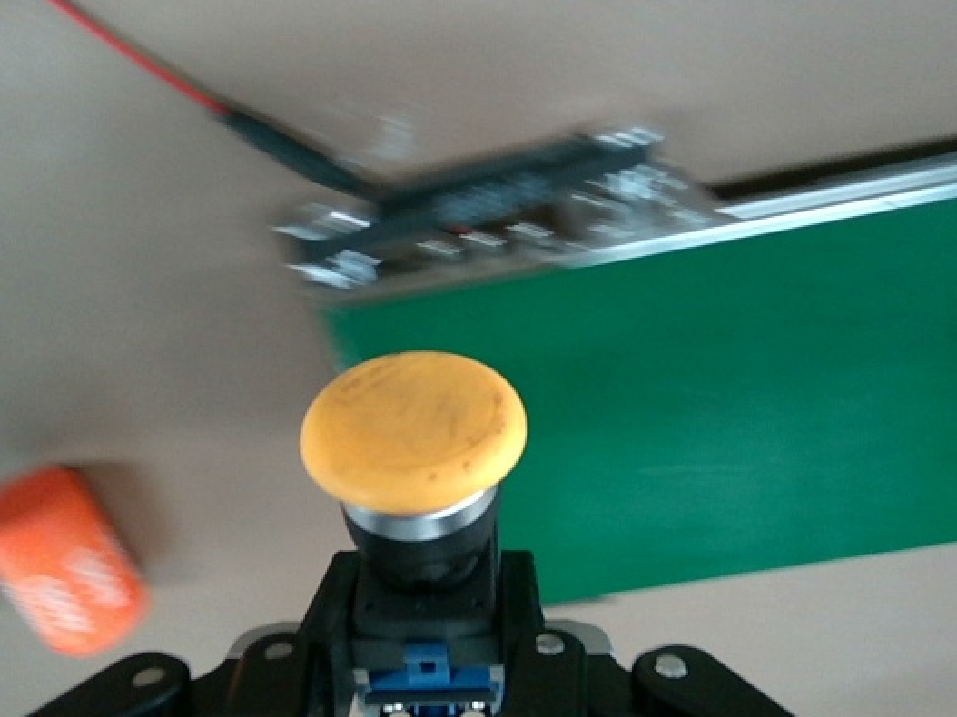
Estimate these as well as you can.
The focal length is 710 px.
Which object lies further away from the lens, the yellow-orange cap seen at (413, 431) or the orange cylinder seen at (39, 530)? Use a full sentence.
In this photo, of the yellow-orange cap seen at (413, 431) and the orange cylinder seen at (39, 530), the more distant one is the orange cylinder.

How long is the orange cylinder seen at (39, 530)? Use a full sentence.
At its longest, the orange cylinder seen at (39, 530) measures roughly 93 millimeters.

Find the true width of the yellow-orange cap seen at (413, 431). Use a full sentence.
The physical width of the yellow-orange cap seen at (413, 431) comes out to 38 millimeters.

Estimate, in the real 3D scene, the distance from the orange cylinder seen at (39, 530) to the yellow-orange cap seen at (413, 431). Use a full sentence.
Measured in 3D, the distance from the orange cylinder seen at (39, 530) to the yellow-orange cap seen at (413, 431) is 274 millimeters.

